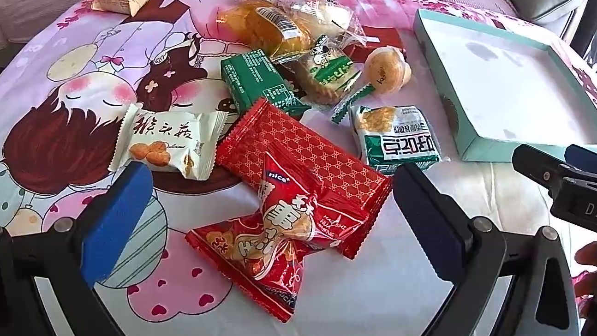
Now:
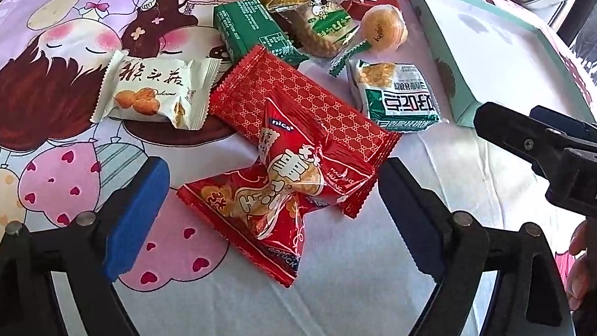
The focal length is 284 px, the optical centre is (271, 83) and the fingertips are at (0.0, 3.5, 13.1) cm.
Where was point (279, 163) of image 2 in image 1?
[273, 213]
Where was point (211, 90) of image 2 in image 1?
[217, 142]
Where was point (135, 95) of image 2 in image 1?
[148, 148]
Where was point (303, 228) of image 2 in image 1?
[300, 269]
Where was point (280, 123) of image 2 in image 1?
[276, 176]
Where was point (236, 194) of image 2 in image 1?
[236, 239]
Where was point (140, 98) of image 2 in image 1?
[152, 151]
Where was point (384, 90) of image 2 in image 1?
[383, 135]
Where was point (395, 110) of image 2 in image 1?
[394, 154]
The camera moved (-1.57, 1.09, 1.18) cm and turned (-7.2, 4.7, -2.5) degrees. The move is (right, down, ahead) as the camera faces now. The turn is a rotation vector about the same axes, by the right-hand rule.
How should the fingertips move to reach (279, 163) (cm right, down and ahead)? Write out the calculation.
Same point in image 1: (273, 213)
Lens distortion: small
Corrected for the turn = (273, 213) rotated by (7.2, -4.7, 2.5) degrees = (245, 172)
Parallax in x = 245 - 279 = -34 px
Pixels from centre = 245 - 271 = -26 px
Depth = (focal length × move right - pixels from centre × move ahead) / parallax = (284 × (-1.57) - (-26) × 1.18) / (-34) = (-445.88 - (-30.68)) / (-34) = -415.2 / (-34) = 12.2 cm
Right of the camera = (x - centre x) × depth / focal length = (279 - 271) × 12.2 / 284 = 0.3 cm
Down from the camera = (y - centre y) × depth / focal length = (163 - 83) × 12.2 / 284 = 3.4 cm
From the fingertips = (right, down, depth) - fingertips = (0.3, 3.4, 12.2) - (0.0, 3.5, 13.1) = (0.3, -0.1, -0.9) cm
Is that point where the fingertips would close? yes
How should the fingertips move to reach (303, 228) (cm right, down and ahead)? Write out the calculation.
Same point in image 1: (300, 269)
Lens distortion: large, but it has little effect on this depth
Corrected for the turn = (300, 269) rotated by (7.2, -4.7, 2.5) degrees = (269, 222)
Parallax in x = 269 - 303 = -34 px
Pixels from centre = 269 - 271 = -2 px
Depth = (focal length × move right - pixels from centre × move ahead) / parallax = (284 × (-1.57) - (-2) × 1.18) / (-34) = (-445.88 - (-2.36)) / (-34) = -443.52 / (-34) = 13.0 cm
Right of the camera ≈ 1.6 cm
Down from the camera ≈ 7.3 cm
From the fingertips = (right, down, depth) - fingertips = (1.6, 7.3, 13.0) - (0.0, 3.5, 13.1) = (1.6, 3.8, -0.1) cm
Is that point where the fingertips would close? no
